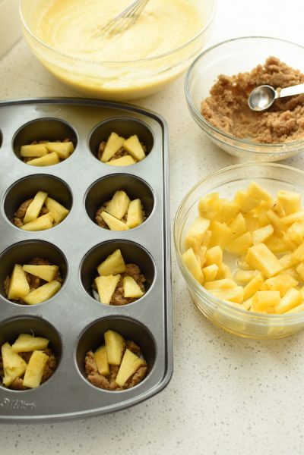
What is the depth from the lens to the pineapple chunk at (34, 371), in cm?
67.3
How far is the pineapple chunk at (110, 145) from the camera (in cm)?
81.6
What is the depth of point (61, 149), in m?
0.812
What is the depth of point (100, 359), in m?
0.689
